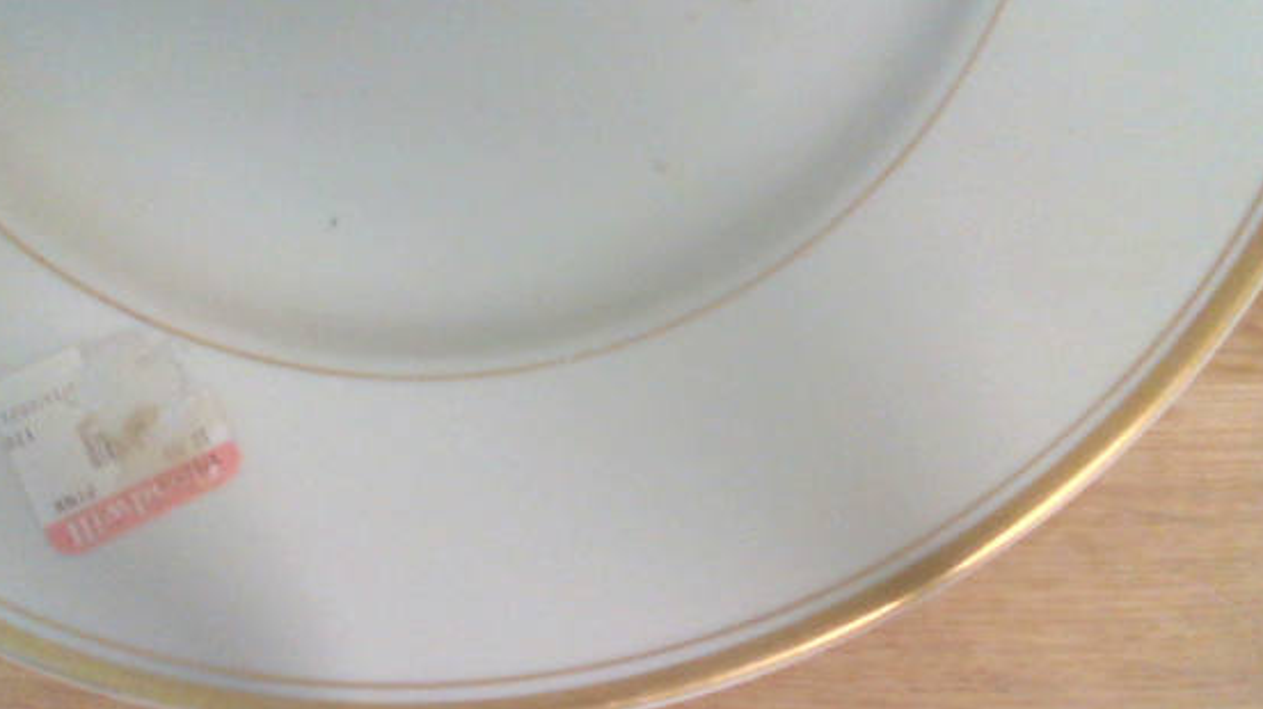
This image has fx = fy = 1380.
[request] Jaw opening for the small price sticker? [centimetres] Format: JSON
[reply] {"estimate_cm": 2.5}
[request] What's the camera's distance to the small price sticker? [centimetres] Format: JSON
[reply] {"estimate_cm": 18.0}
